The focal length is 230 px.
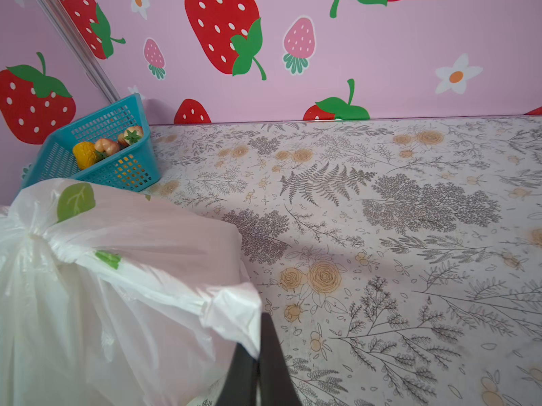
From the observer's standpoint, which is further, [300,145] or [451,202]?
[300,145]

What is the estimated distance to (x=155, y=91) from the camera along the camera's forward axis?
0.679 m

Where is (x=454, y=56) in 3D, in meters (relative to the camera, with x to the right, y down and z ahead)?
(0.307, -0.232, 0.394)

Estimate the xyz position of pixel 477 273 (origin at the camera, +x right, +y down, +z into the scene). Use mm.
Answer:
(217, 70, 255)

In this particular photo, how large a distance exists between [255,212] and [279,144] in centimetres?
18.1

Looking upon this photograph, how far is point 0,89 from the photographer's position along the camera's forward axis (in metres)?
0.517

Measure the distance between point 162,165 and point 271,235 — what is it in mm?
367

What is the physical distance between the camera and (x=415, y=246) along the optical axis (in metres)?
0.288

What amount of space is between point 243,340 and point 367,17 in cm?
50.2

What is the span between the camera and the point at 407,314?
0.244 m

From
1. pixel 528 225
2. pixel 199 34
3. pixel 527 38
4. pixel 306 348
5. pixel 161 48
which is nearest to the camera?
pixel 306 348

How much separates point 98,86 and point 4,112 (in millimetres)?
252

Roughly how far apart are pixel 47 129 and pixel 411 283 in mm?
904

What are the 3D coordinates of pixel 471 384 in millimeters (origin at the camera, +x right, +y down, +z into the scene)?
(167, 142, 203)

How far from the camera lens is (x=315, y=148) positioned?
0.457 meters

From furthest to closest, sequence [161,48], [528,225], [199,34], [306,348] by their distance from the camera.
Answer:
[161,48] → [199,34] → [528,225] → [306,348]

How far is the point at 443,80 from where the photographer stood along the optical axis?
1.381 feet

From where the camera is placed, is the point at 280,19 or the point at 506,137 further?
the point at 280,19

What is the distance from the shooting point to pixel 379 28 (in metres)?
0.401

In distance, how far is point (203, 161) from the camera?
20.56 inches

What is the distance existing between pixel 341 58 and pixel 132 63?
59.1 centimetres

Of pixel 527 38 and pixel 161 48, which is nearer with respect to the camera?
pixel 527 38

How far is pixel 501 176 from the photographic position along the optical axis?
0.325m
